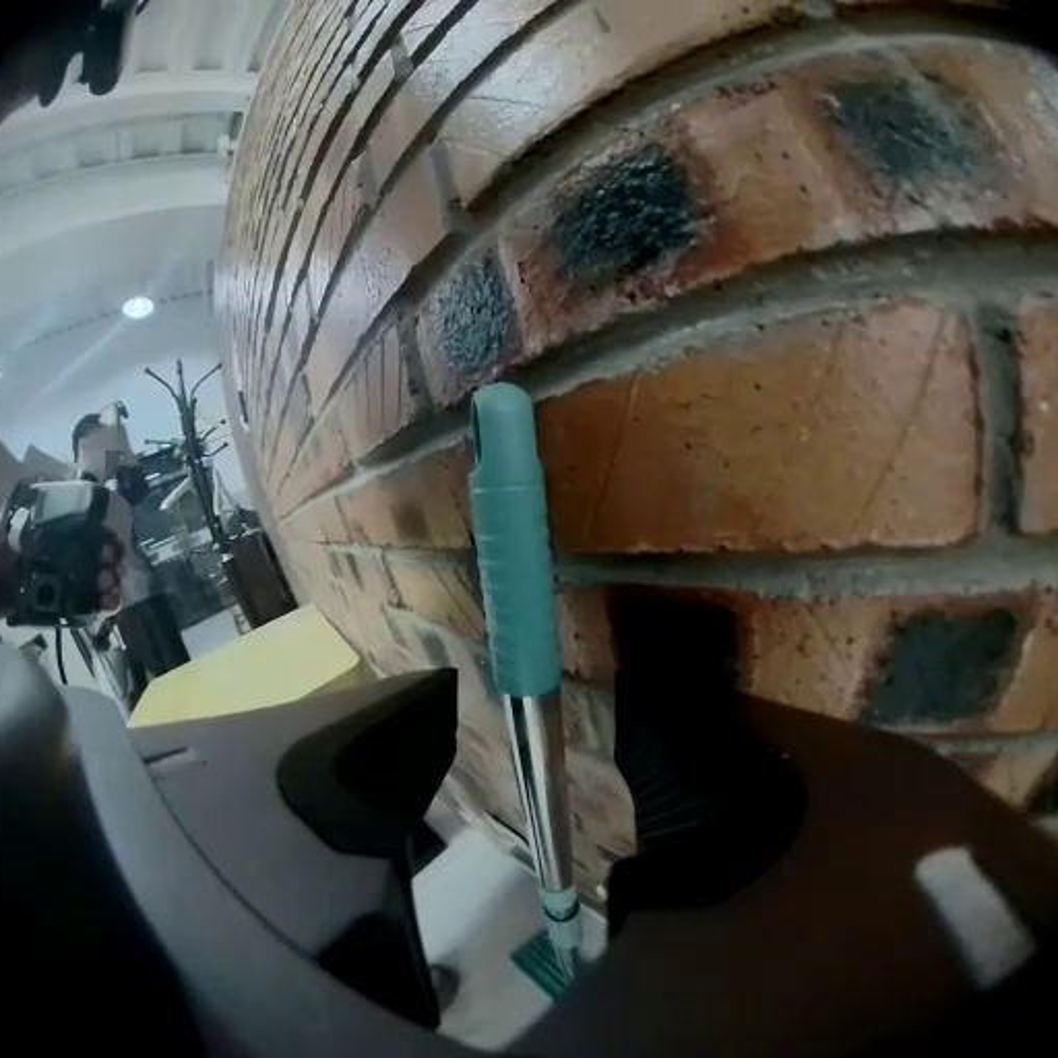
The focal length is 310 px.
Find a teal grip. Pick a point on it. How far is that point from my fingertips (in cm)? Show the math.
Where the fingertips would meet: pixel (514, 670), depth ≈ 10.7 cm
Teal grip: pixel (511, 519), depth ≈ 9.3 cm
Forward = object depth − fingertip depth = 9.3 − 10.7 = -1.4 cm
Right of the fingertips ≈ 0.0 cm
Down from the fingertips ≈ -5.4 cm
Total distance = √(forward² + right² + down²) = √((-1.4)² + 0.0² + (-5.4)²) = 5.6 cm
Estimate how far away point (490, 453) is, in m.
0.095
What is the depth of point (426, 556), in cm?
18.0
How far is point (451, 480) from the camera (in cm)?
13.5
